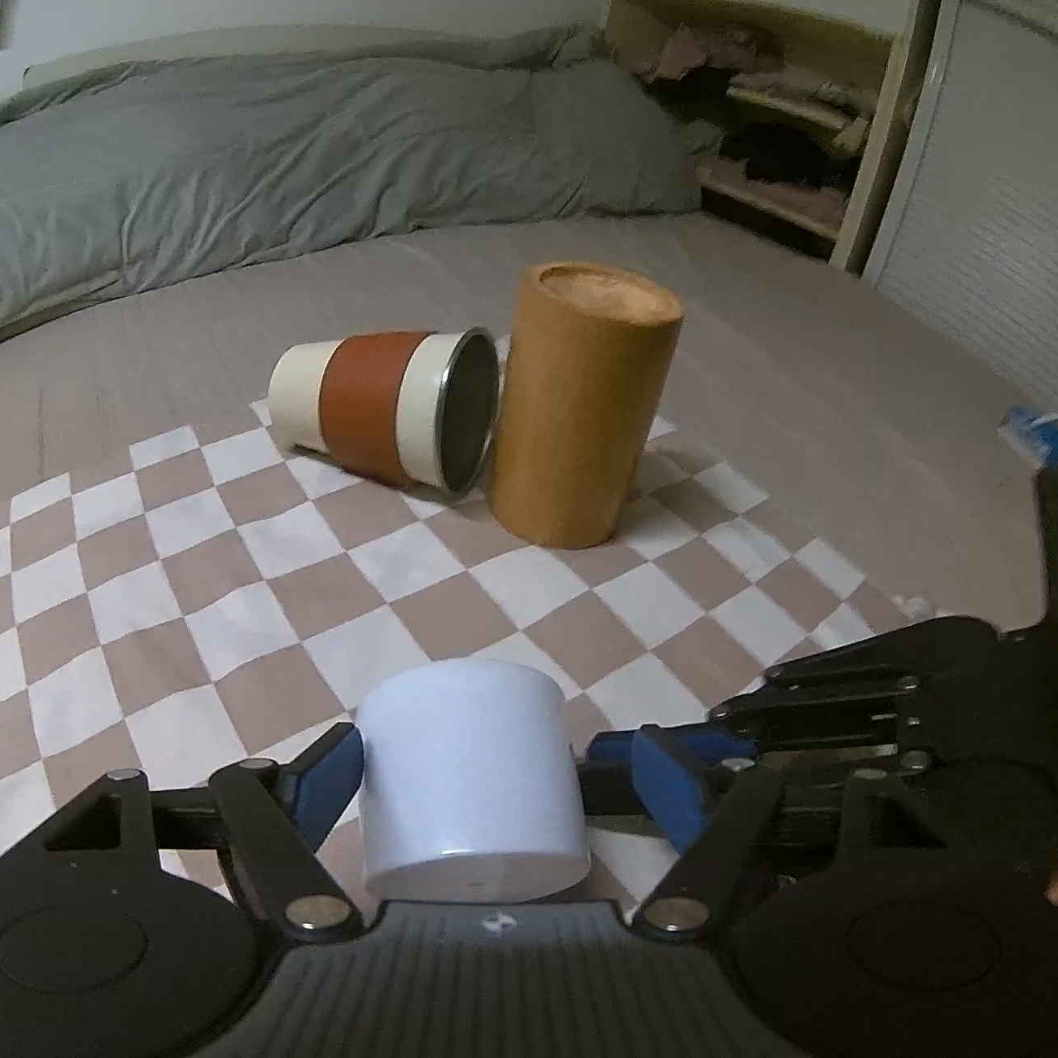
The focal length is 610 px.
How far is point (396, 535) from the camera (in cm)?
28.0
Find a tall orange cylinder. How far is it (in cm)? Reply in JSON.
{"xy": [584, 407], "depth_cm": 23.2}
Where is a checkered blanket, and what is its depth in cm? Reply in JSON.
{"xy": [190, 586], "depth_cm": 24.4}
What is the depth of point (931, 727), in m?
0.128
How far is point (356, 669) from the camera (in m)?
0.229
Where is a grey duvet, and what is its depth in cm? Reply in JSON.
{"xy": [214, 171], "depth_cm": 64.6}
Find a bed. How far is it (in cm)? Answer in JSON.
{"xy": [784, 325], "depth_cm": 75.9}
